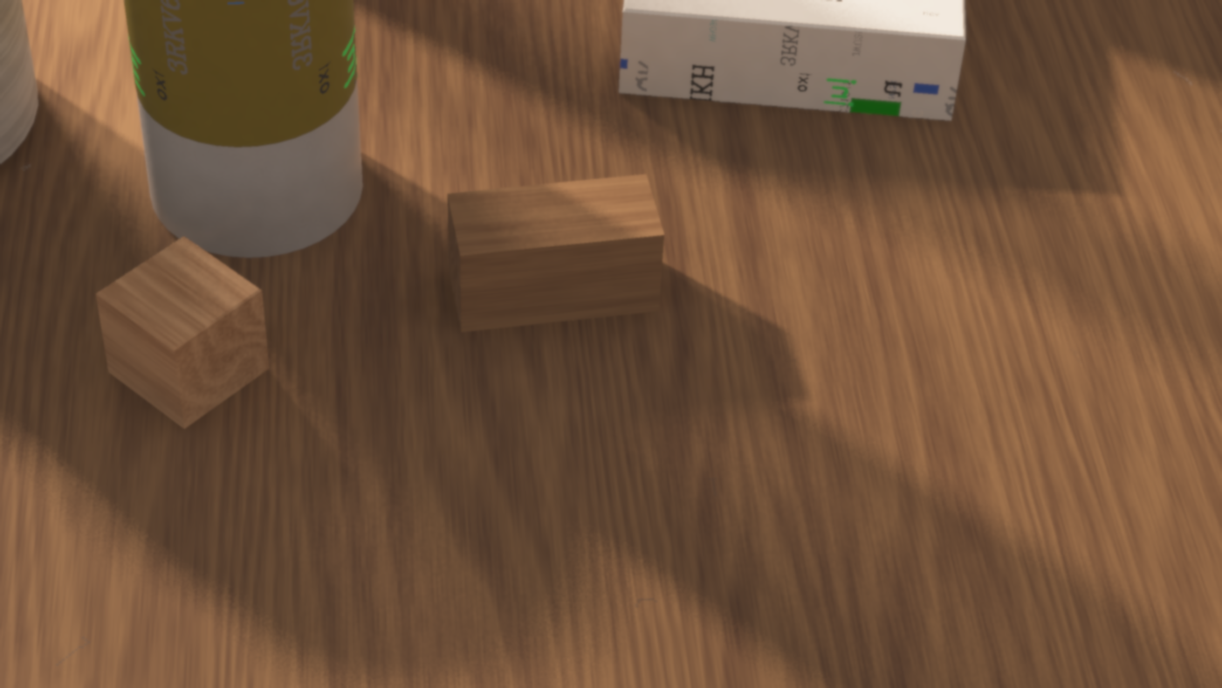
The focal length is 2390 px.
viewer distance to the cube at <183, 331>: 596 millimetres
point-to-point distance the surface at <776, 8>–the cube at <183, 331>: 206 millimetres
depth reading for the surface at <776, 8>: 694 millimetres
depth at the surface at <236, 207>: 645 millimetres
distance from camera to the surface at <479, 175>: 686 millimetres
